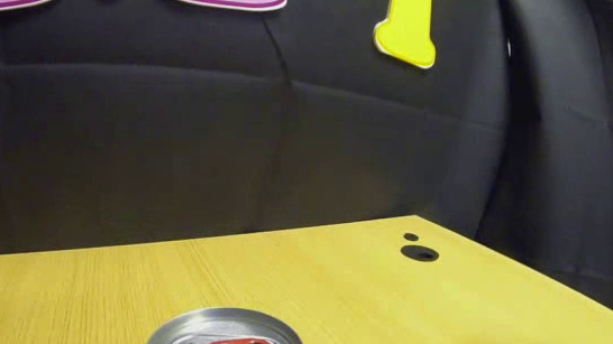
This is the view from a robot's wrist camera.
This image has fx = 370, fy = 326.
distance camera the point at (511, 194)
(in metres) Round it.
About 0.75m from the camera.
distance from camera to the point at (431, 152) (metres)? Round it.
Close to 0.62m.
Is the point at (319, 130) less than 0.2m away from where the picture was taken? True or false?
False.
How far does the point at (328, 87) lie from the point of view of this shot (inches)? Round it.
I'd say 18in.
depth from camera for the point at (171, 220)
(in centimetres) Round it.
Its depth is about 42cm.
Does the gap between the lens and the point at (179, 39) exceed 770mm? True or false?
False.
